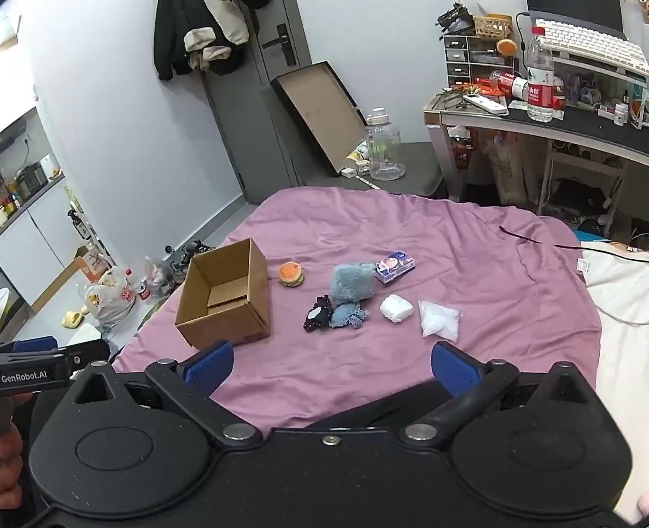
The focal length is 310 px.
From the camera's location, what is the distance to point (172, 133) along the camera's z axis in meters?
1.425

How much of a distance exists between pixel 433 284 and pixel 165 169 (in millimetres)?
1507

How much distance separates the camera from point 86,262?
60.75 inches

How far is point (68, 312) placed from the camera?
1430 millimetres

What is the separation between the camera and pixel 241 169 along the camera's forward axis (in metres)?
1.823

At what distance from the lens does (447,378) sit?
0.108 metres

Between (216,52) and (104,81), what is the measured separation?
1.899 feet

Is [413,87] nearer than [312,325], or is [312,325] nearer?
[312,325]

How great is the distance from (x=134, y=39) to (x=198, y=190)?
98.1 centimetres

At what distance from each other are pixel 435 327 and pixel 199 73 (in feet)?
5.833

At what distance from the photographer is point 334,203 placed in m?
0.799

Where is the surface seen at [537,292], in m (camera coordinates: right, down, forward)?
(0.361, 0.047, 0.434)

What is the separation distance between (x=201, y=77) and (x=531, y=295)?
1.841 meters

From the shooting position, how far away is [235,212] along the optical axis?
1.918m

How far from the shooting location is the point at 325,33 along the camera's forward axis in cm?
98.3

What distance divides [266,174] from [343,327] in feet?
4.700

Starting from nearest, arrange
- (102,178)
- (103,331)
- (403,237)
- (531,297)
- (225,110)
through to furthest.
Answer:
(531,297)
(403,237)
(102,178)
(103,331)
(225,110)

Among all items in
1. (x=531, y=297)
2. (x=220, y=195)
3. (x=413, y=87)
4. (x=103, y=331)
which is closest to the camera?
(x=531, y=297)

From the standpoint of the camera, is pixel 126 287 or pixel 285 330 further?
pixel 126 287

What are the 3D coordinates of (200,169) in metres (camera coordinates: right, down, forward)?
(-0.722, -0.546, 1.639)

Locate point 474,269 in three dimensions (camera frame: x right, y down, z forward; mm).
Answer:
(273, 10, 520)

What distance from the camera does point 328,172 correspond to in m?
1.030

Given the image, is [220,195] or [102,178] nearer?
[102,178]
